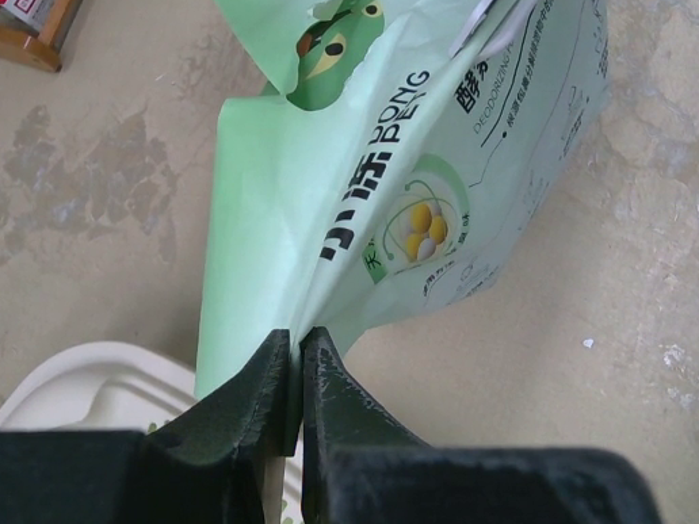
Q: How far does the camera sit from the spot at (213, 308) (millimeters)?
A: Somewhere near 170 millimeters.
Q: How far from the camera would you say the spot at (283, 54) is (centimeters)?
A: It's roughly 24.1 centimeters from the lens.
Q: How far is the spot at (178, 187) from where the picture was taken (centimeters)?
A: Its depth is about 36.6 centimeters.
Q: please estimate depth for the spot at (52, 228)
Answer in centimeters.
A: 37.6 centimeters, roughly.
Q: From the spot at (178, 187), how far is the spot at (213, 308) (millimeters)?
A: That's roughly 221 millimeters.
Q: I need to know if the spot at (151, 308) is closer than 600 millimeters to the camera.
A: yep
